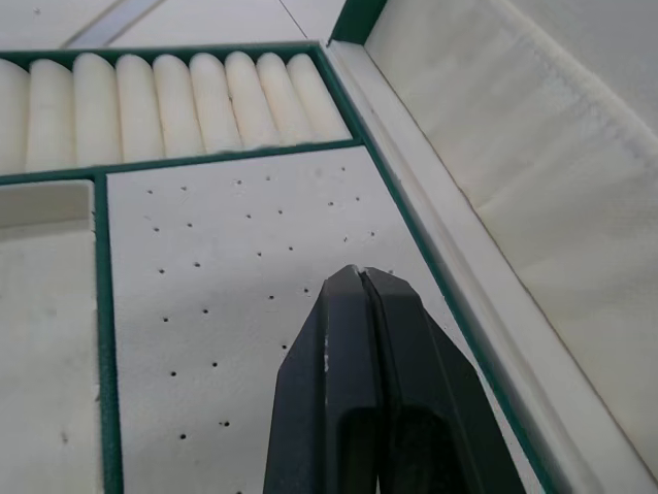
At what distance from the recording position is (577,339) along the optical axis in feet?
0.396

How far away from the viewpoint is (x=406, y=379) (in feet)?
0.199

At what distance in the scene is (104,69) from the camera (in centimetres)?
16.0

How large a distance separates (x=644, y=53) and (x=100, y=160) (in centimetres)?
16.0

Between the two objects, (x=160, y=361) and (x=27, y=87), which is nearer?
(x=160, y=361)

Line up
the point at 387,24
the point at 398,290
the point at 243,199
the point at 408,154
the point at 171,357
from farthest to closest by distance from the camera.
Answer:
the point at 387,24 → the point at 408,154 → the point at 243,199 → the point at 171,357 → the point at 398,290

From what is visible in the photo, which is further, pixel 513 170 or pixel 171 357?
pixel 513 170

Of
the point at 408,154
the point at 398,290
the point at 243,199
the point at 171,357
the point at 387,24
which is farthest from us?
the point at 387,24

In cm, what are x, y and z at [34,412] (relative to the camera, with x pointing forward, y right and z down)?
(9.8, -7.2, 4.0)

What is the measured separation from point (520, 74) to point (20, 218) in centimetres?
16.6

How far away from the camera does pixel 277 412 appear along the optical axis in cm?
6.0

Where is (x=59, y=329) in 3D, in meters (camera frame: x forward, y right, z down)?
(0.109, -0.073, 0.022)

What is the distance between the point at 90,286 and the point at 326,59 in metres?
0.139

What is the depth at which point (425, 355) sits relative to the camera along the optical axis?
65 millimetres

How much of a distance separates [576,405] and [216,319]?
0.103 m

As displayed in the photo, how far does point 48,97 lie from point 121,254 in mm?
79

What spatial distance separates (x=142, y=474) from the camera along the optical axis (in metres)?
0.086

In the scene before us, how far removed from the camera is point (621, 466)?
0.344 ft

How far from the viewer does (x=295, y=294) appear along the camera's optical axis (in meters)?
0.116

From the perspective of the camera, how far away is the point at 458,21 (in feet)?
0.504

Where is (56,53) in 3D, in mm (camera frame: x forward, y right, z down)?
(158, -108, -77)

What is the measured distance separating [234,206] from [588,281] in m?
0.109

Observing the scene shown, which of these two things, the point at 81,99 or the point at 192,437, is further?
the point at 81,99
